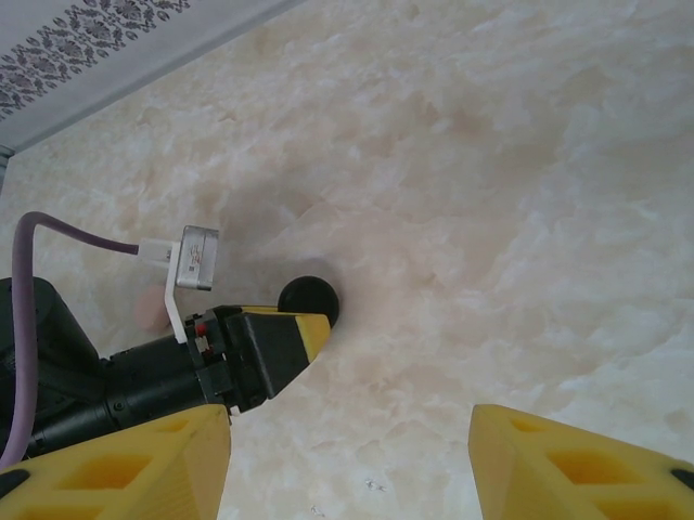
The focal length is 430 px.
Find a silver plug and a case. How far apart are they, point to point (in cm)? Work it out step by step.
Silver plug: pixel (196, 259), depth ≈ 28.0 cm
Case: pixel (309, 300), depth ≈ 32.8 cm
Offset in the image plane ≈ 7.7 cm
Depth offset = 32.8 − 28.0 = 4.8 cm
Total distance = √(offset in the image plane² + depth offset²) = √(7.7² + 4.8²) = 9.1 cm
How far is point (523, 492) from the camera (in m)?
0.068
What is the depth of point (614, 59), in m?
0.301
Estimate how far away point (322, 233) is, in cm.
38.0
